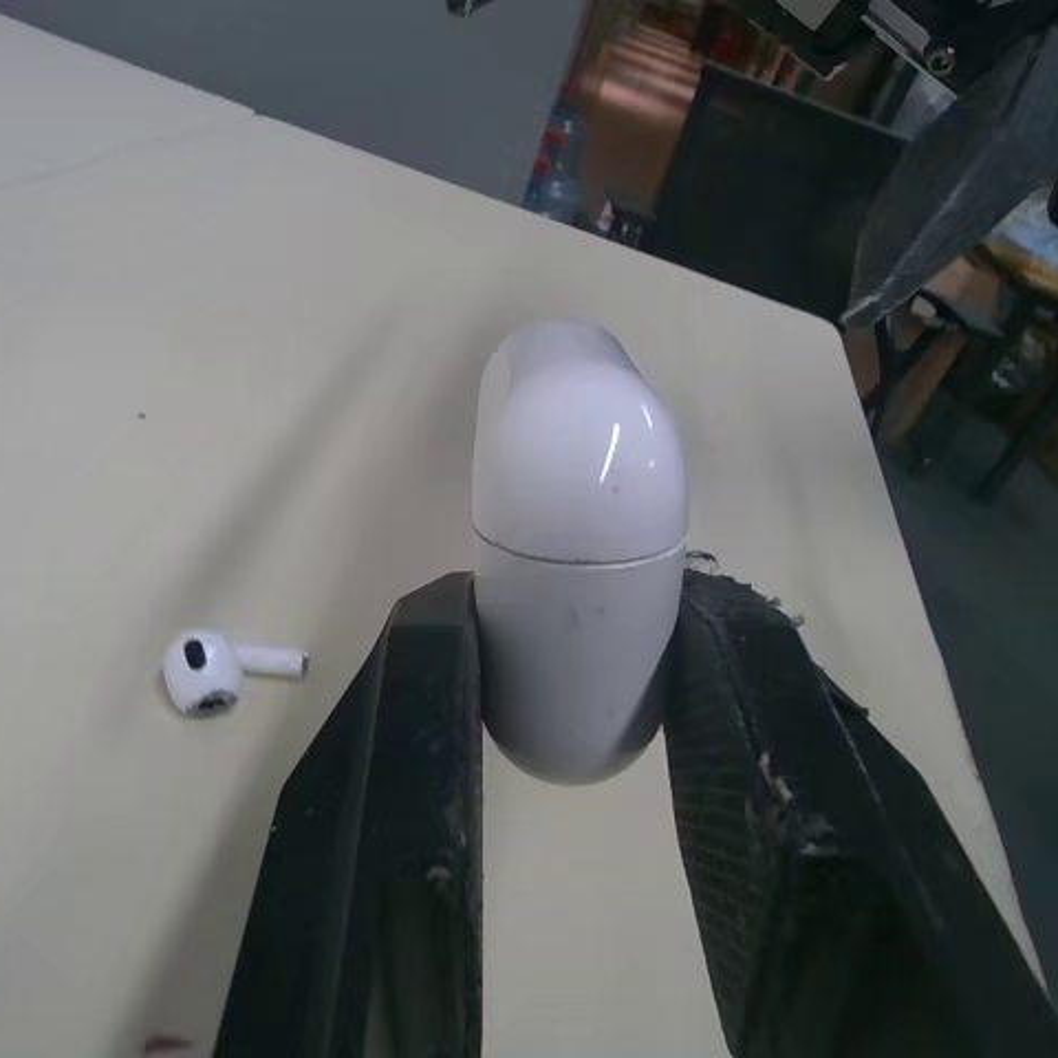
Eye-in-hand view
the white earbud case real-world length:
4.6 centimeters.
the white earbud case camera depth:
7.6 centimeters.
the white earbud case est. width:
1.9 centimeters.
